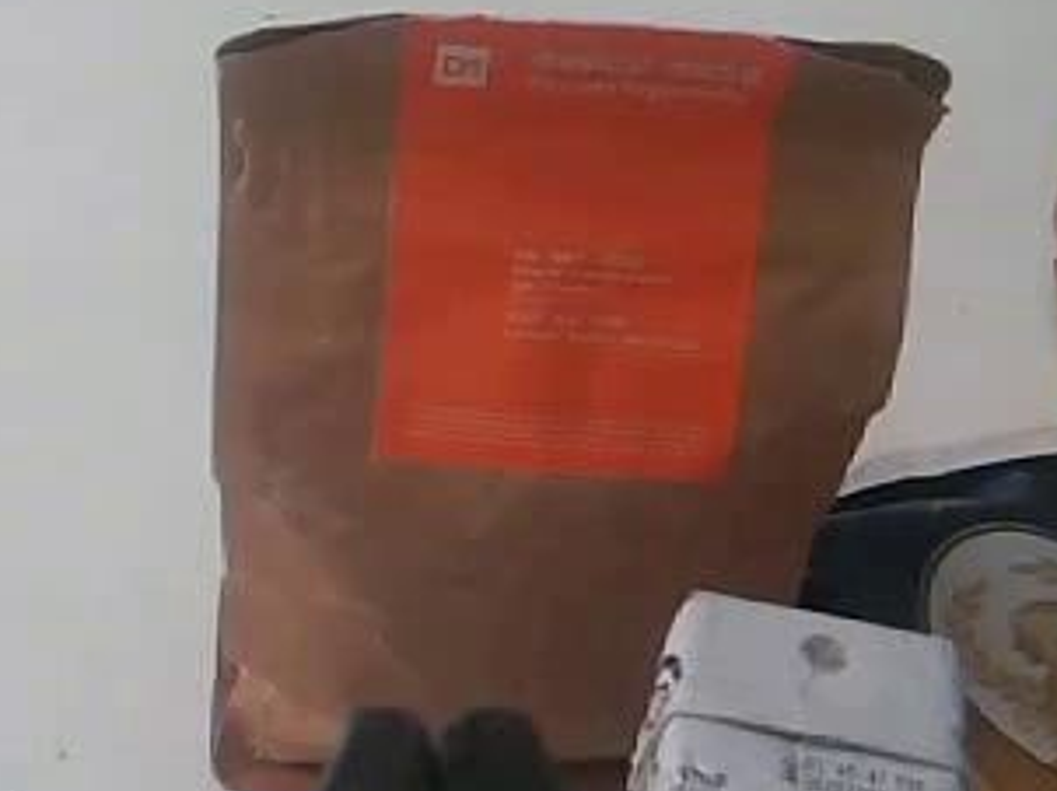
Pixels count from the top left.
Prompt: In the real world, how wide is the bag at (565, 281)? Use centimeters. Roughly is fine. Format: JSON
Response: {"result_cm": 12}

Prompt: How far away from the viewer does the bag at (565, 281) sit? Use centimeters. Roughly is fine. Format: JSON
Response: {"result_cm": 30}

